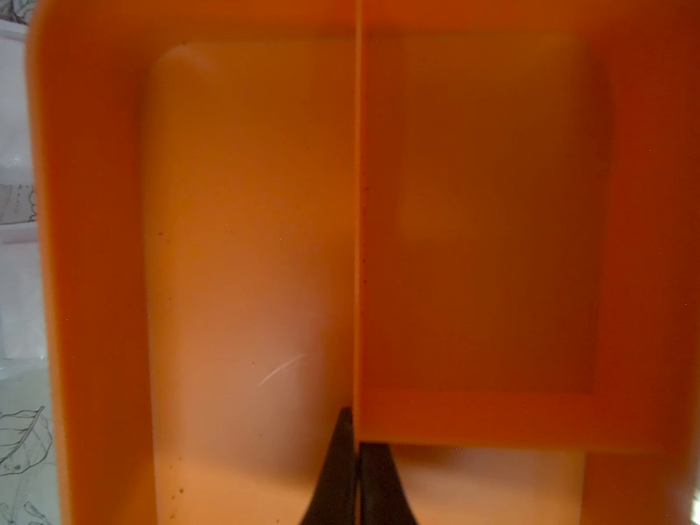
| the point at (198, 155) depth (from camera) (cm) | 9.2 |
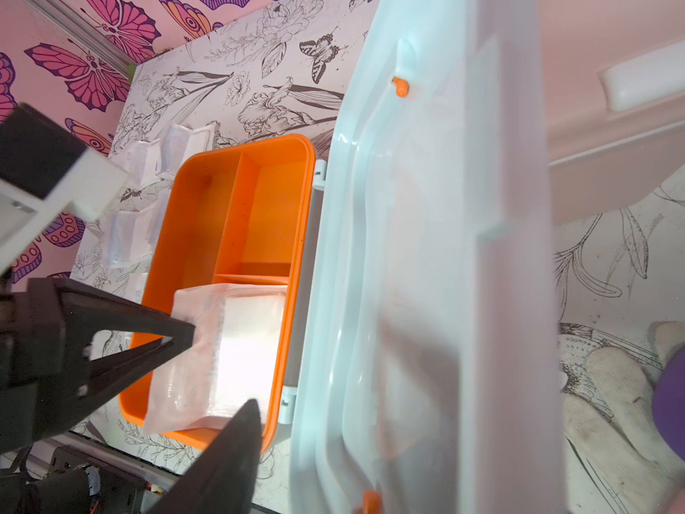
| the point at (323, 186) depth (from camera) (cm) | 21.0 |
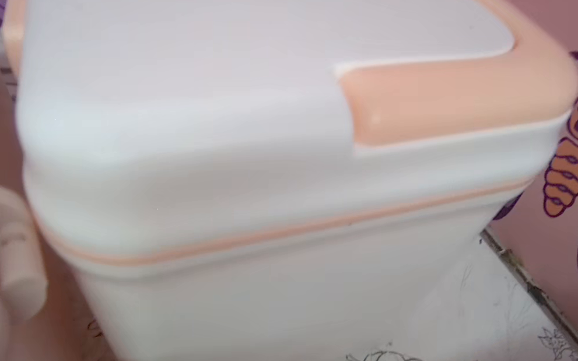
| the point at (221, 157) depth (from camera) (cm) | 8.1 |
